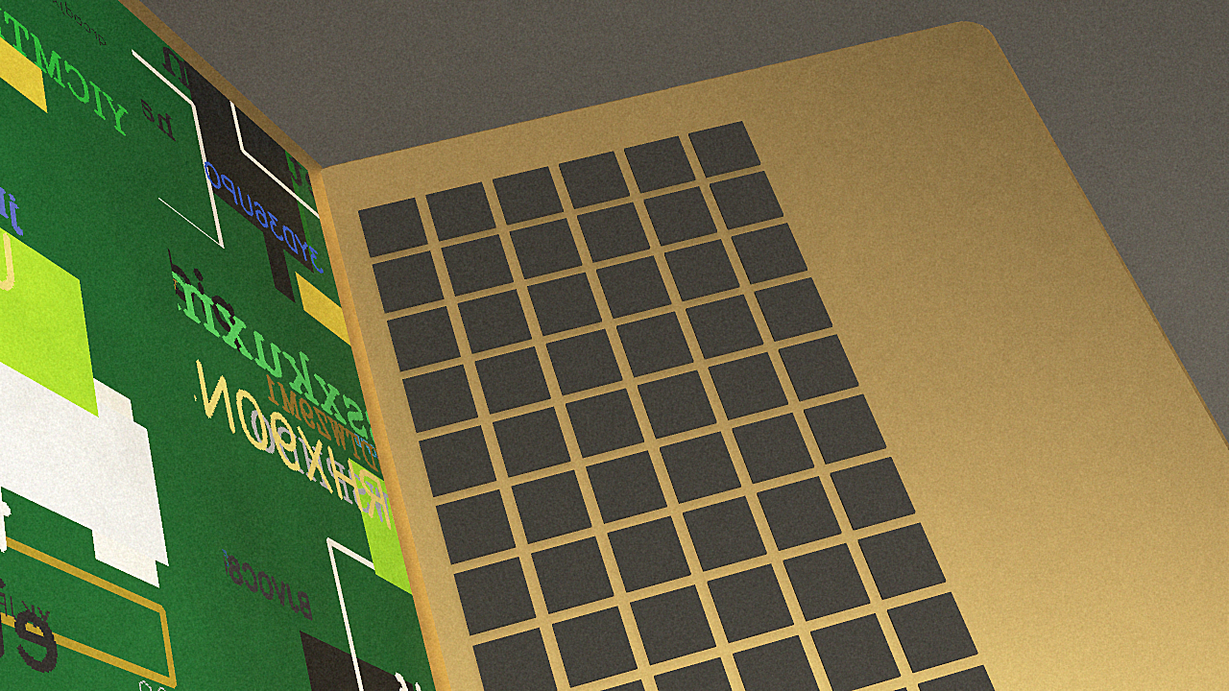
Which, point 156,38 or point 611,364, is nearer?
point 156,38

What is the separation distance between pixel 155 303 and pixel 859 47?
0.239 m

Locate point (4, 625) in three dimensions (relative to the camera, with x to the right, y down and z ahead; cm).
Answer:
(-8.8, 4.0, 23.9)

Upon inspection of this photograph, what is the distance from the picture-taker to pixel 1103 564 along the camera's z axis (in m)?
0.393

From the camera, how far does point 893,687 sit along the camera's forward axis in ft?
1.236

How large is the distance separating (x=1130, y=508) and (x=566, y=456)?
13.8 centimetres

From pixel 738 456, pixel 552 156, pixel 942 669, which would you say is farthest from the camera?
pixel 552 156

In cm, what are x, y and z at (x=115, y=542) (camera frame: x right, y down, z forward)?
(-8.3, 3.3, 27.6)

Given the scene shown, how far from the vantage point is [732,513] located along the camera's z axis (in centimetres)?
40.0

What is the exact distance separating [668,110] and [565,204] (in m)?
0.045

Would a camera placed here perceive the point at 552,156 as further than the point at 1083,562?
Yes

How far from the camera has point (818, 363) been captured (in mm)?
424

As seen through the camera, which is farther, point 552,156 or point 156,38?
point 552,156

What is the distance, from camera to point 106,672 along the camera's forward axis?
25.7cm

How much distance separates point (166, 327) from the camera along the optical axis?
13.00 inches

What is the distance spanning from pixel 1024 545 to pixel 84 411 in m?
0.222

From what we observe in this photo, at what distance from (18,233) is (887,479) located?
21.2 cm

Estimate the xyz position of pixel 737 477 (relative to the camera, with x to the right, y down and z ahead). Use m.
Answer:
(0.030, 0.032, 0.406)

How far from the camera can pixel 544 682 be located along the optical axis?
37.7 cm

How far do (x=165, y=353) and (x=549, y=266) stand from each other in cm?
13.9

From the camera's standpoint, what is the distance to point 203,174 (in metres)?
0.383

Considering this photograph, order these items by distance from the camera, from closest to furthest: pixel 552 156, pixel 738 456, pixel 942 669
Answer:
1. pixel 942 669
2. pixel 738 456
3. pixel 552 156

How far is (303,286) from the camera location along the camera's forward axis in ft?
1.340
